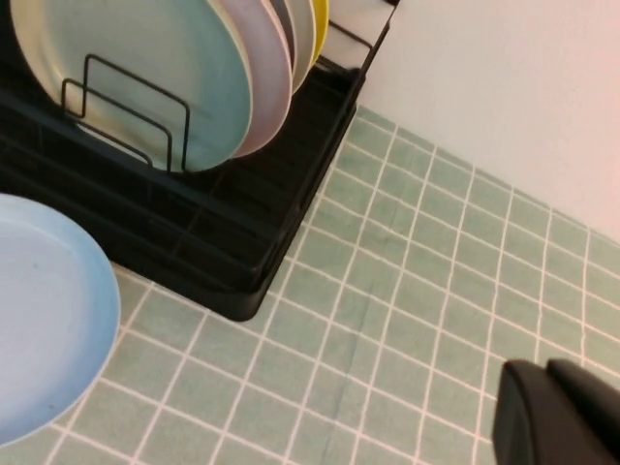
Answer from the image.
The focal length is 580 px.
I want to know how far the spot at (526, 323) is from the camera. Answer in millimetres. Just the number. 580
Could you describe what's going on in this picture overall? A black dish rack holding several plates upright in different colours stands on a tiled surface. A pale blue plate lies flat at the left edge, partly out of view. A plain whitish wall is behind, and a dark, blurry shape, probably part of the gripper, pokes in at the bottom right.
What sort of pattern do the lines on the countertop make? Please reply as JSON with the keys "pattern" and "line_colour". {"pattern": "grid of squares", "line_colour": "off-white"}
What distance is the spot at (41, 252) from the camera at, in millimetres? Just the number. 448
What's the depth of the point at (44, 314) in this frame, in millimetres? Just the number. 427
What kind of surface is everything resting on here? Everything is resting on a pale green tiled surface.
